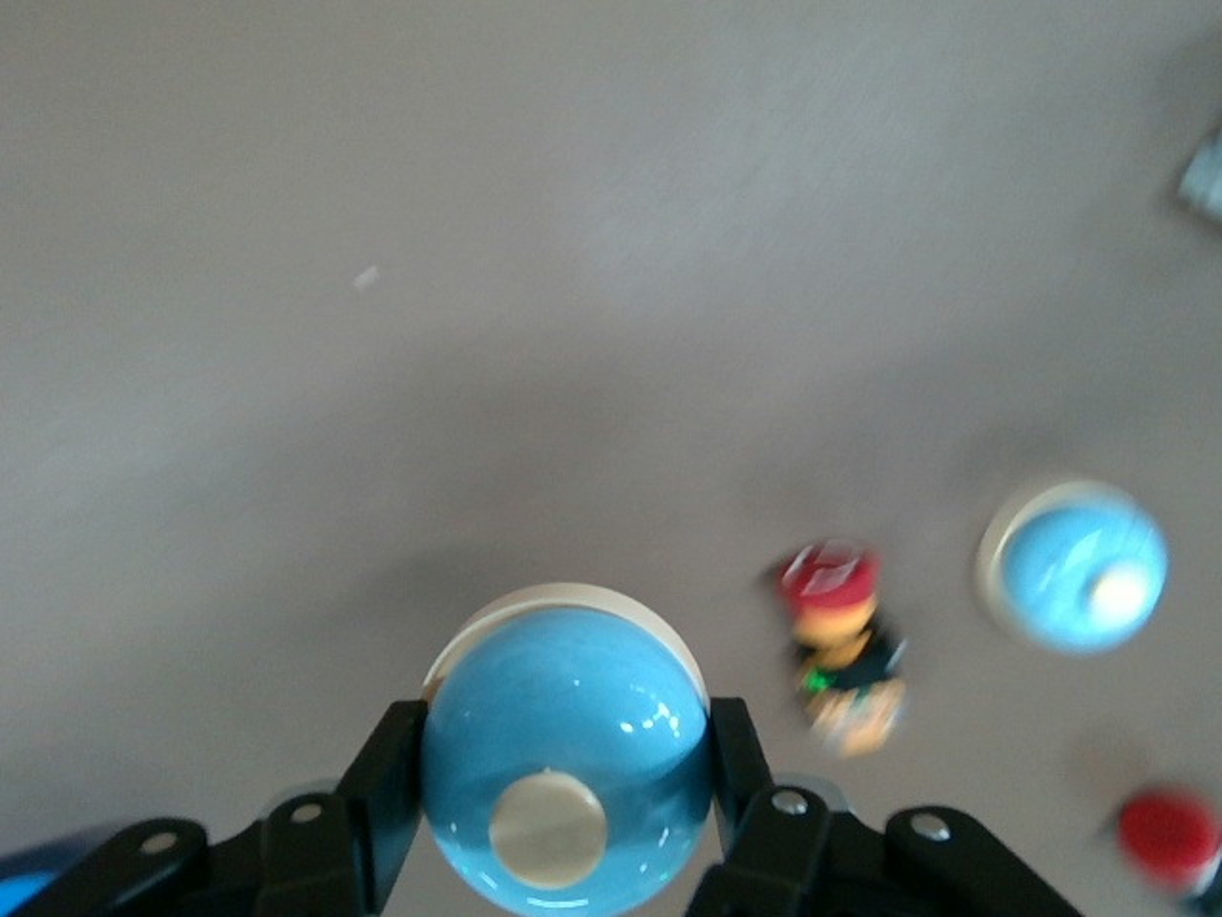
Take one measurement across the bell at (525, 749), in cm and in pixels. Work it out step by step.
True size: about 5.4 cm
Endpoints: (422, 749), (709, 749)
Size in the image = 709 - 422 = 287 px
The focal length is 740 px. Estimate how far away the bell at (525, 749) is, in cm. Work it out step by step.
Depth = focal length * true size / size in the image = 740 * 5.4 / 287 = 13.9 cm
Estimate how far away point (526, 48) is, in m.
0.269
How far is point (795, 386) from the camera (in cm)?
29.6
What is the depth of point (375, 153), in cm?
27.7
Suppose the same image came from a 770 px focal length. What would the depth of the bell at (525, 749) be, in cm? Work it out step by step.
Depth = focal length * true size / size in the image = 770 * 5.4 / 287 = 14.5 cm
